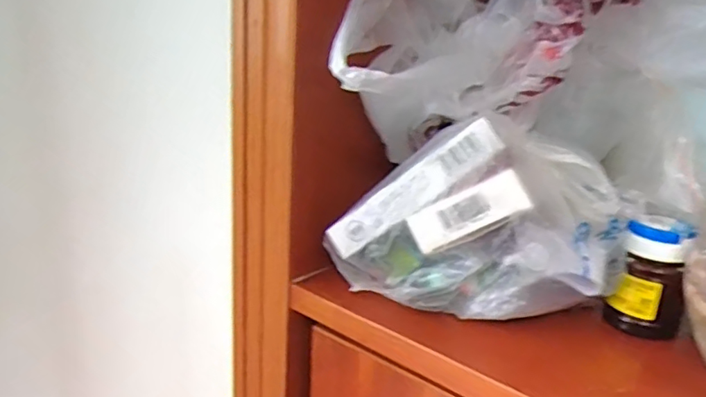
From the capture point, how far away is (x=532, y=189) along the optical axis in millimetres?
331

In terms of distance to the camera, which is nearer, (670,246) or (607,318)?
(670,246)

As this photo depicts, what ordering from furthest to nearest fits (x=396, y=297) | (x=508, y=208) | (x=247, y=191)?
(x=247, y=191)
(x=396, y=297)
(x=508, y=208)

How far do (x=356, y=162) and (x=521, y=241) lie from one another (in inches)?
5.60

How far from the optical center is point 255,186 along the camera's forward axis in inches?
15.40

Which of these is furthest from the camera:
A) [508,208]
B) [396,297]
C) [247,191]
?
[247,191]

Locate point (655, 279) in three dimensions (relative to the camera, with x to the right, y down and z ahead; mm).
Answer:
(190, 51, 340)

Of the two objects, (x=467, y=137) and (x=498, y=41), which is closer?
(x=467, y=137)

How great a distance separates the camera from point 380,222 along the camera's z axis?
0.354 m

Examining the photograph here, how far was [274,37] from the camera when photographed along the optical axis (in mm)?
358

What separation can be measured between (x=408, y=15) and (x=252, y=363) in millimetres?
293

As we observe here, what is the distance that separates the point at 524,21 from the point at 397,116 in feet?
0.342

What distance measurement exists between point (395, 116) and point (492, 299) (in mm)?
141

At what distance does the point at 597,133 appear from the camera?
1.373ft

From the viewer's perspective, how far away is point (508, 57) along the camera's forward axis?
0.377m

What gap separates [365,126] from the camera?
39.8cm

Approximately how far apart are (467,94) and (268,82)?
14.1 centimetres

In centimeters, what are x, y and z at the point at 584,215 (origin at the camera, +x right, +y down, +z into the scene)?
(14.2, 1.0, 33.2)

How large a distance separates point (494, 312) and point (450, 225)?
61 mm

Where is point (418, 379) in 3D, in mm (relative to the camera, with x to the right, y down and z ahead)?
(41, 115, 343)

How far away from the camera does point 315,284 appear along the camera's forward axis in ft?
1.248

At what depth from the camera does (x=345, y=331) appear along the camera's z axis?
1.197ft

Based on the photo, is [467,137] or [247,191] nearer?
[467,137]
